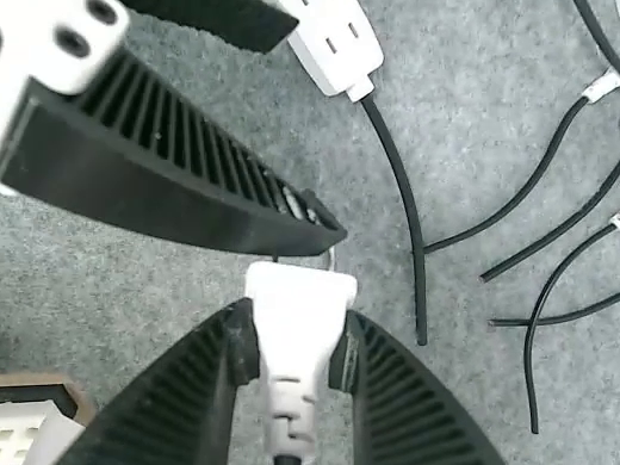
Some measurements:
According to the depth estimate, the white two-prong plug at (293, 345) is 12.1 cm from the camera.
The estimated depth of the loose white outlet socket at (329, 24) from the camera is 22.5 cm.
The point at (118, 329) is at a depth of 23.9 cm.
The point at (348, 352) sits 11.7 cm from the camera.
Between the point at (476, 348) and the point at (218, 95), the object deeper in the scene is the point at (476, 348).
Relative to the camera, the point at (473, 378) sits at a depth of 29.0 cm.
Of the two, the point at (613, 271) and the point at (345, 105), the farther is the point at (613, 271).
